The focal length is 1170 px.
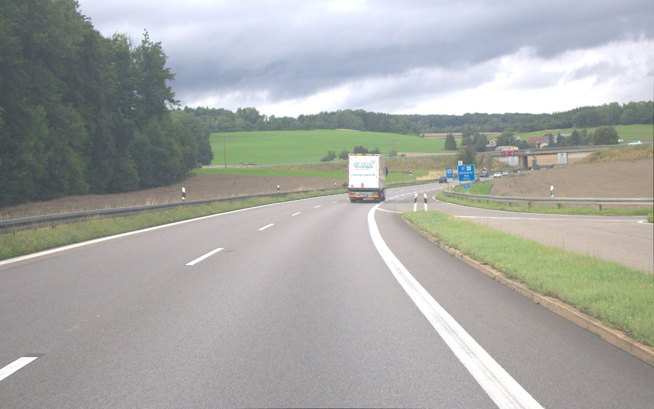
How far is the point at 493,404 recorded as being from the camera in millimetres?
8290

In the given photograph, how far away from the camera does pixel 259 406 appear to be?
8.02 m

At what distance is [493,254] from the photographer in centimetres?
2177

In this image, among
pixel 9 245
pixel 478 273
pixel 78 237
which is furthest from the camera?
pixel 78 237

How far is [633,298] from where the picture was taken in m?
13.0

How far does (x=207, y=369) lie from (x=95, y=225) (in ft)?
78.8

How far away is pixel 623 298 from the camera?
42.7ft

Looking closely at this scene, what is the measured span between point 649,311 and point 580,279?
12.0ft

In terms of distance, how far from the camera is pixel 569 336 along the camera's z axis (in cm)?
1198

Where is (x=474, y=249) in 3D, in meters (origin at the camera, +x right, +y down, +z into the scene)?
(3.08, 1.01, 23.99)

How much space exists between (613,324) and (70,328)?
566cm

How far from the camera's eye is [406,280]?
738 inches

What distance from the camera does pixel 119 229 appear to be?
1391 inches

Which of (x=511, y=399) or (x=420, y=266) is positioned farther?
(x=420, y=266)

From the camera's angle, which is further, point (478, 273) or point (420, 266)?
point (420, 266)

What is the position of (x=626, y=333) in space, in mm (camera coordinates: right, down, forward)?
(2899, 1270, 11228)

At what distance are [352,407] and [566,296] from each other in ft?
23.0

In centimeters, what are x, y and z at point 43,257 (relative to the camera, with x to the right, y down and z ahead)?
(-594, 120, 2466)

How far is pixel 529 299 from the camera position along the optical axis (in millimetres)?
15684

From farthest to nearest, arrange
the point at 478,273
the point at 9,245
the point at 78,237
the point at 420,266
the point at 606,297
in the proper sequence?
the point at 78,237, the point at 9,245, the point at 420,266, the point at 478,273, the point at 606,297

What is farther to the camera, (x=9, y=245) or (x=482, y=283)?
(x=9, y=245)

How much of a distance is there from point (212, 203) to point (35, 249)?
32.0 metres

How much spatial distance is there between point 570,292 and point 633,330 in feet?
10.6
